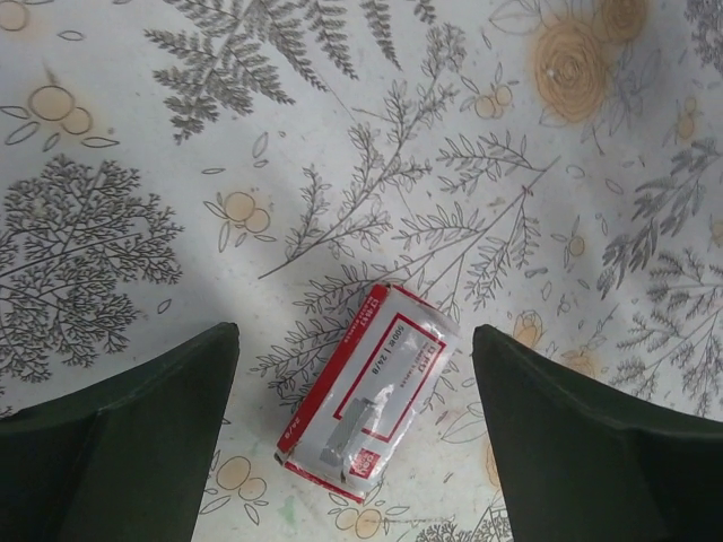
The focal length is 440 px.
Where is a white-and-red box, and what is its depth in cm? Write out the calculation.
Pixel: (377, 381)
Opposite edges: (315, 482), (423, 302)
Span in pixels = √((423 − 315)² + (482 − 302)²) = 210 px
Actual span ≈ 7.4 cm
Distance = focal length × actual span ÷ span in pixels = 440 × 7.4 ÷ 210 = 15.5 cm
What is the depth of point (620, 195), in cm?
20.7
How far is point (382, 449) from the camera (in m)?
0.162
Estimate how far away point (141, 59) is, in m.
0.133
